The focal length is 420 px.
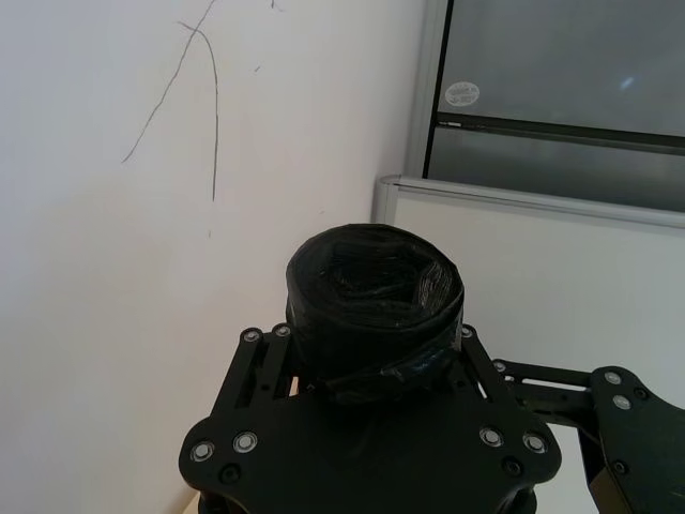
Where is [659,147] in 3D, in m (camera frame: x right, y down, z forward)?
(0.801, -0.281, 1.049)

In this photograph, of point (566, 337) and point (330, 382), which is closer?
point (330, 382)

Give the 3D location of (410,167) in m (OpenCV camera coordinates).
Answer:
(0.185, -0.244, 1.130)

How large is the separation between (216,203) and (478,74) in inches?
38.48

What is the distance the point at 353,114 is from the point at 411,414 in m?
0.527

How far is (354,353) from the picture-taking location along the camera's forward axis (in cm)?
12.2

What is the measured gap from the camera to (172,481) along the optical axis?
34.8 cm

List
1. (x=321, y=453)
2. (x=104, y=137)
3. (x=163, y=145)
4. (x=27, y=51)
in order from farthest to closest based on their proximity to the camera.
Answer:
(x=163, y=145), (x=104, y=137), (x=27, y=51), (x=321, y=453)

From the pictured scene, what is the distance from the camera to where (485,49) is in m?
1.053

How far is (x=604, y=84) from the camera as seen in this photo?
3.362ft

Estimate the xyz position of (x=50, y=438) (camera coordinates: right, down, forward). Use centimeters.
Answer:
(-15.6, 9.7, 22.4)

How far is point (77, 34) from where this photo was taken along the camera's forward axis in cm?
17.4

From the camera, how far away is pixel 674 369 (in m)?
0.850

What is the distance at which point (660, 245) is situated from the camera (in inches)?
31.02

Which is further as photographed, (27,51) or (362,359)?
(27,51)

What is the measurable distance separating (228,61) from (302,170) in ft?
0.643

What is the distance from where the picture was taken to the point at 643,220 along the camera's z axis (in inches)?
30.68

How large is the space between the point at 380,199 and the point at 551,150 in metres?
0.559

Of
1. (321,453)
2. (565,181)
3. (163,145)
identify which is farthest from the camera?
(565,181)

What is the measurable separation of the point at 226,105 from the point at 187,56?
0.054 metres

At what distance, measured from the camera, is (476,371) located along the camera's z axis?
144mm

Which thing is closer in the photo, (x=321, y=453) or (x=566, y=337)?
(x=321, y=453)

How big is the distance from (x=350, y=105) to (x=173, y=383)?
412 mm
